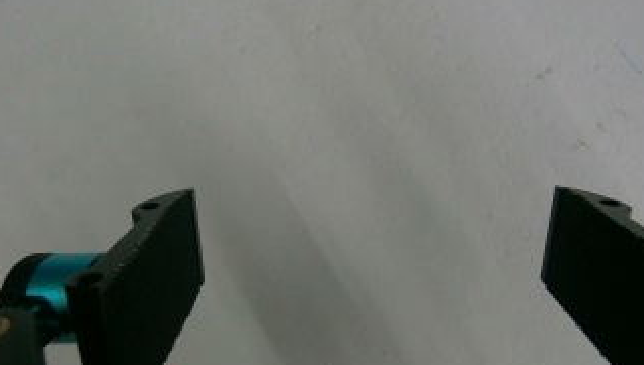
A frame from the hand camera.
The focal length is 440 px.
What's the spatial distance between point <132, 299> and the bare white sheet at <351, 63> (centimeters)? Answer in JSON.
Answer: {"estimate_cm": 11.0}
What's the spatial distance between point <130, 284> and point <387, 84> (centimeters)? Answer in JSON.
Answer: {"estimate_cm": 11.1}
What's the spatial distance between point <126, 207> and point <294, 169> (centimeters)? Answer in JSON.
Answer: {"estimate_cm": 5.8}
